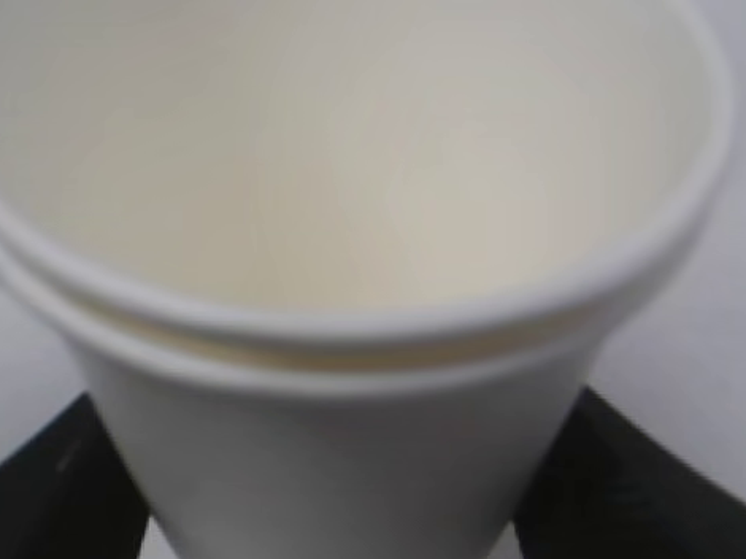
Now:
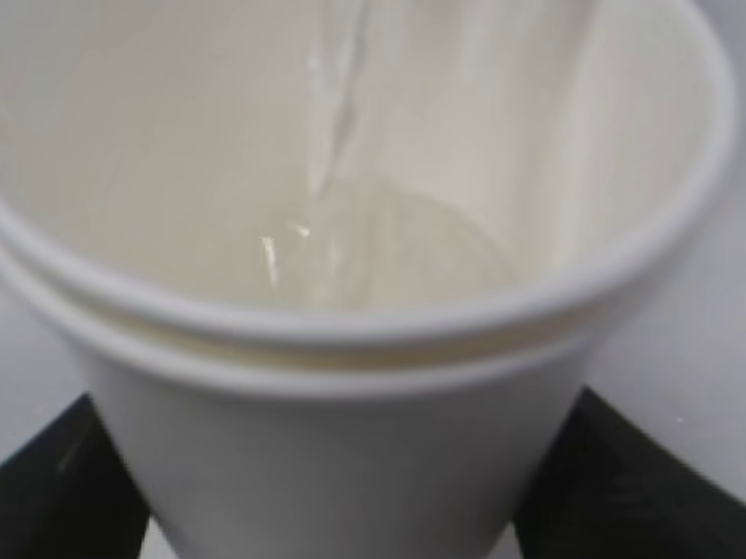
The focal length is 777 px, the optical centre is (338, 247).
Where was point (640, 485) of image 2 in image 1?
on the gripper
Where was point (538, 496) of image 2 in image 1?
on the gripper
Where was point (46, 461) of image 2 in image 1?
on the gripper
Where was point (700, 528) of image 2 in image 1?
on the gripper
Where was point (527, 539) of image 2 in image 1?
on the gripper
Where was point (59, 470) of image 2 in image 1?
on the gripper
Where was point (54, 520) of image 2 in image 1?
on the gripper
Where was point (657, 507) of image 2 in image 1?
on the gripper
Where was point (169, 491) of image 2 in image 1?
on the gripper
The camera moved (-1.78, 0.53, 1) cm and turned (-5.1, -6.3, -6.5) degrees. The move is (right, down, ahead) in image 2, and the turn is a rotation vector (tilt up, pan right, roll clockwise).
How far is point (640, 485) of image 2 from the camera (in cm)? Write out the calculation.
Same point in image 1: it moves with the camera, so can't triangulate
Estimated depth: about 8.3 cm
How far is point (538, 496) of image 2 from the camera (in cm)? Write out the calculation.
Same point in image 1: it moves with the camera, so can't triangulate
Estimated depth: about 10.6 cm
